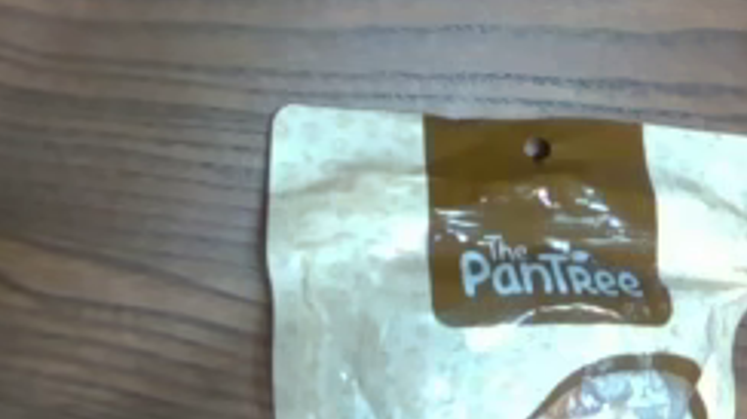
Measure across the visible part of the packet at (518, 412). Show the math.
Real size ≈ 14.0 cm
Endpoints: (277, 412), (730, 412)
Size in pixels = 730 − 277 = 453 px
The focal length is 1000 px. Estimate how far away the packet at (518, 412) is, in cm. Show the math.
Depth = focal length × real size ÷ size in pixels = 1000 × 14.0 ÷ 453 = 30.9 cm
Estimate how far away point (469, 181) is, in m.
0.295
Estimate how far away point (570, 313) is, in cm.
28.6
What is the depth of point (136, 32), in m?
0.279
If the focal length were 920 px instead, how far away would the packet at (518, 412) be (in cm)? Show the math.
Depth = focal length × real size ÷ size in pixels = 920 × 14.0 ÷ 453 = 28.4 cm
